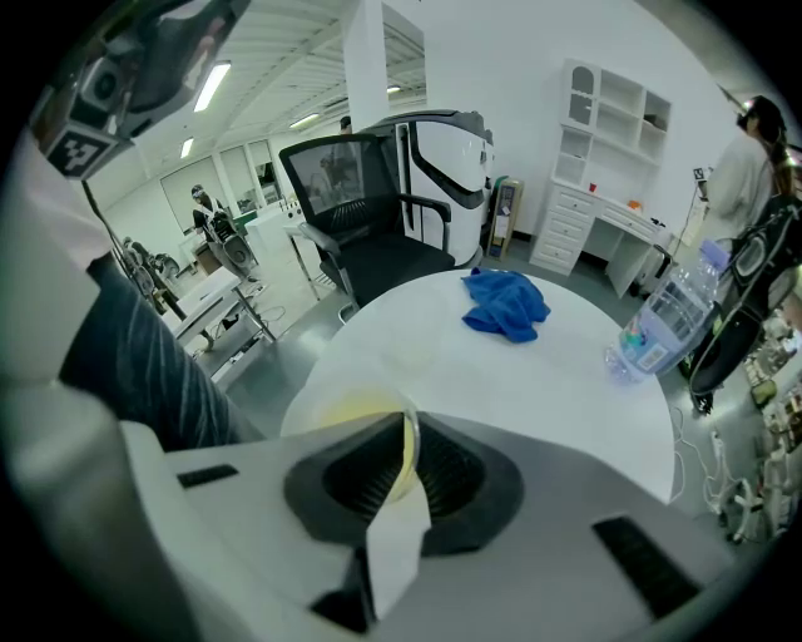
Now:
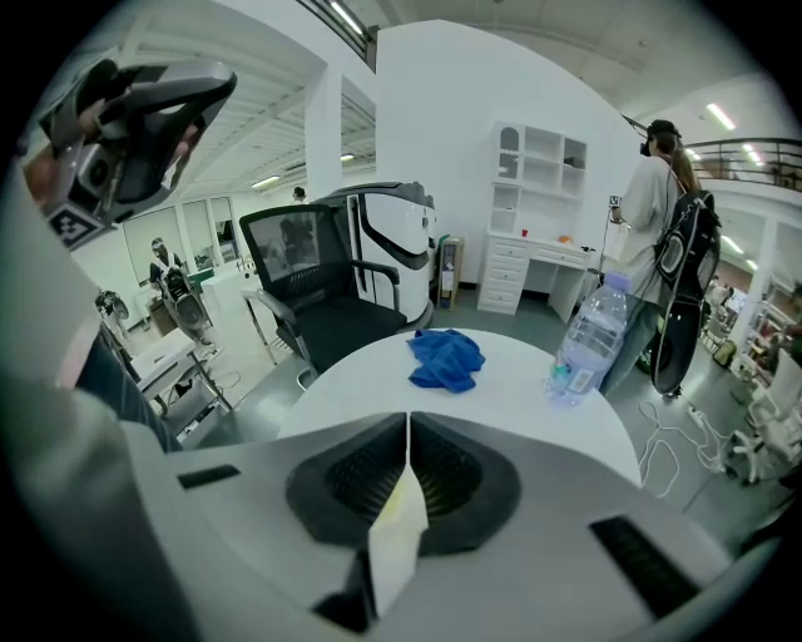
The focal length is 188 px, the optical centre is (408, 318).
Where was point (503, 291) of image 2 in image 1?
[560, 248]
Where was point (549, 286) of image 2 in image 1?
[610, 253]
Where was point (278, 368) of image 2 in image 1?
[321, 303]
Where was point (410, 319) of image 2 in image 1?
[458, 262]
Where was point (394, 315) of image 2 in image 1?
[441, 255]
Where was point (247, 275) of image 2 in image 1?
[290, 214]
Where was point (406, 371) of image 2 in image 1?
[460, 311]
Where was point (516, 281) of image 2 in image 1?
[577, 239]
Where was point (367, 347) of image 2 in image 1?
[413, 283]
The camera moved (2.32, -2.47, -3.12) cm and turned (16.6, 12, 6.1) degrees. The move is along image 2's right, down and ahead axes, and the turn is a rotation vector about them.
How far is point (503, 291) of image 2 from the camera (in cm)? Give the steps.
In image 1: (560, 248)
Lens distortion: too large to triangulate
Estimated depth ~ 166.9 cm
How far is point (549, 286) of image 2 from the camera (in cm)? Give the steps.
In image 1: (610, 253)
Lens distortion: too large to triangulate
Estimated depth ~ 200.0 cm
